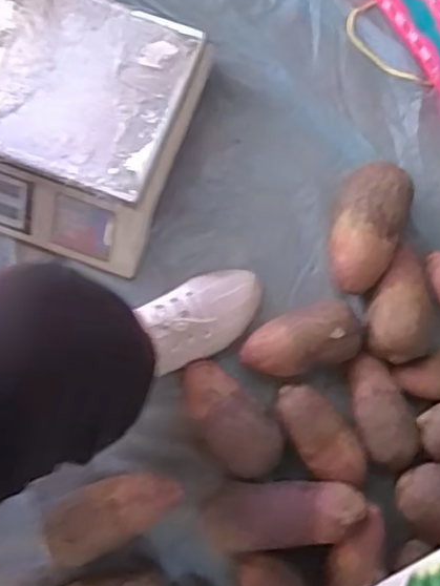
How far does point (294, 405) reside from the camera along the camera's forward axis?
709 millimetres

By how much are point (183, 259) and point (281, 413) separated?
23.3cm

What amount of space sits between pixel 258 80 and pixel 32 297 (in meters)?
0.564

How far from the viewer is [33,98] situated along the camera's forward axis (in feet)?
2.421

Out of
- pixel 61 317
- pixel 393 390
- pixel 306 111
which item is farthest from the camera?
pixel 306 111

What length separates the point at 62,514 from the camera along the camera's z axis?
2.251 feet

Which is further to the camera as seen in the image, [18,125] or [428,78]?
[428,78]

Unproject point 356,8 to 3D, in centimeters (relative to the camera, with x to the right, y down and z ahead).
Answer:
(19.1, -39.6, 83.9)

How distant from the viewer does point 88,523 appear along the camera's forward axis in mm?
688

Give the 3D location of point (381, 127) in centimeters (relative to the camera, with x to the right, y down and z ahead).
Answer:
(21.9, -22.4, 81.6)

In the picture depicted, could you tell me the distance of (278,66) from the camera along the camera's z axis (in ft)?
2.744

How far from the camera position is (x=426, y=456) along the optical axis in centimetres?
71.1

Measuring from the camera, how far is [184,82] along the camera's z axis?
0.738 m

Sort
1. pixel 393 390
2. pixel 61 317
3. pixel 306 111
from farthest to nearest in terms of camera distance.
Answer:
pixel 306 111 → pixel 393 390 → pixel 61 317

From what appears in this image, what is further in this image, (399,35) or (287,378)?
(399,35)

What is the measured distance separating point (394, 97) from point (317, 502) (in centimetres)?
52.9

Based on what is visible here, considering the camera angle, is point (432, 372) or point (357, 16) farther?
point (357, 16)

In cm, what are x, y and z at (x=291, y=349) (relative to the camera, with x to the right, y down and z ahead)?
(8.4, 6.4, 71.6)

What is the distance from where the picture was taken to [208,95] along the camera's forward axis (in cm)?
83.3

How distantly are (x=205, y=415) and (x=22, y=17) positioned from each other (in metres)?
0.527

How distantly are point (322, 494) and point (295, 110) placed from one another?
0.483 m

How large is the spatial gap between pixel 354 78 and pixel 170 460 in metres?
0.558

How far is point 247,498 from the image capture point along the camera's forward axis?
69.5cm
